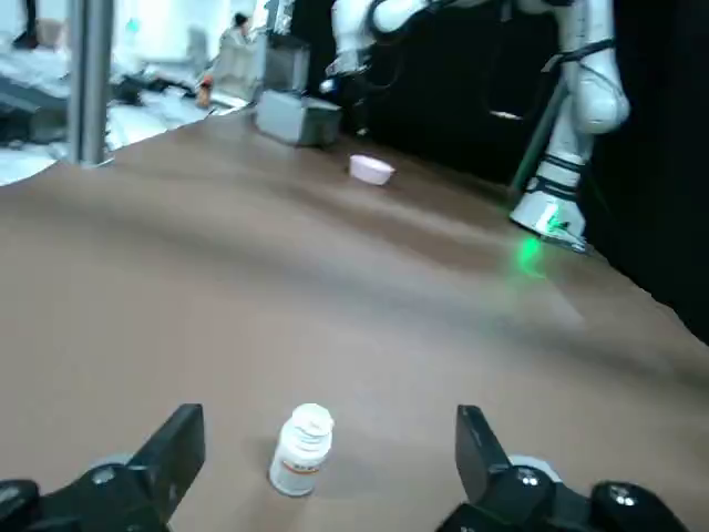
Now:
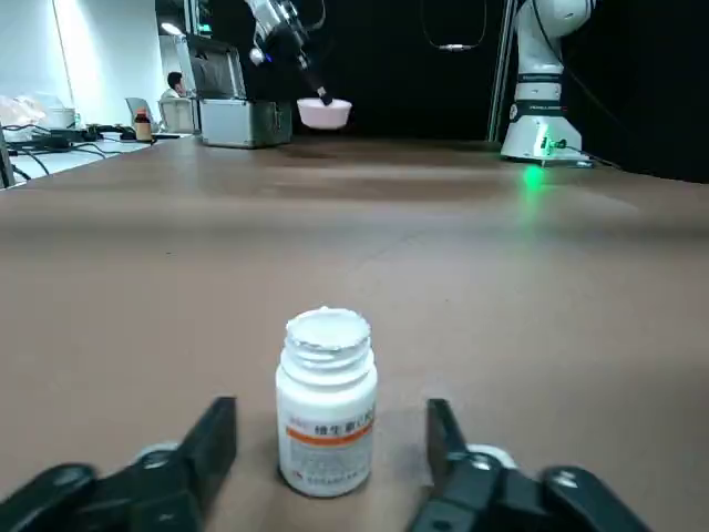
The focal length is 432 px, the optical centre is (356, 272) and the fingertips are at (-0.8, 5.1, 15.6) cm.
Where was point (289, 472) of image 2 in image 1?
[274, 478]
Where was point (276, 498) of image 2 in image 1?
[263, 491]
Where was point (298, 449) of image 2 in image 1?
[282, 470]
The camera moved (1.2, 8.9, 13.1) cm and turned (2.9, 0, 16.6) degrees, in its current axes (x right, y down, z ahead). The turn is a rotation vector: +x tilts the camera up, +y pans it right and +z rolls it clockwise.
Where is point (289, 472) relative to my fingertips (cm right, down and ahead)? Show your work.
In image 1: (274, 478)
Lens distortion: small
Corrected for the turn = (274, 478) rotated by (-2.9, 0, -16.6) degrees = (339, 521)
Disparity in x = 339 - 289 = 50 px
Pixels from centre = 339 - 356 = -17 px
Depth = (focal length * move right - pixels from centre * move ahead) / disparity = (432 * 1.2 - (-17) * 13.1) / 50 = (518.4 - (-222.7)) / 50 = 741.1 / 50 = 14.8 cm
Right of the camera = (x - centre x) * depth / focal length = (289 - 356) * 14.8 / 432 = -2.3 cm
Down from the camera = (y - centre y) * depth / focal length = (472 - 272) * 14.8 / 432 = 6.9 cm
Offset = (right, down, depth) - fingertips = (-2.3, 6.9, 14.8) - (-0.8, 5.1, 15.6) = (-1.5, 1.8, -0.8) cm
Between the fingers? maybe
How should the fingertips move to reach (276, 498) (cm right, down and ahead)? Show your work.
In image 1: (263, 491)
Lens distortion: small
Corrected for the turn = (263, 491) rotated by (-2.9, 0, -16.6) degrees = (332, 537)
Disparity in x = 332 - 276 = 56 px
Pixels from centre = 332 - 356 = -24 px
Depth = (focal length * move right - pixels from centre * move ahead) / disparity = (432 * 1.2 - (-24) * 13.1) / 56 = (518.4 - (-314.4)) / 56 = 832.8 / 56 = 14.9 cm
Right of the camera = (x - centre x) * depth / focal length = (276 - 356) * 14.9 / 432 = -2.8 cm
Down from the camera = (y - centre y) * depth / focal length = (498 - 272) * 14.9 / 432 = 7.8 cm
Offset = (right, down, depth) - fingertips = (-2.8, 7.8, 14.9) - (-0.8, 5.1, 15.6) = (-2.0, 2.7, -0.7) cm
Between the fingers? no
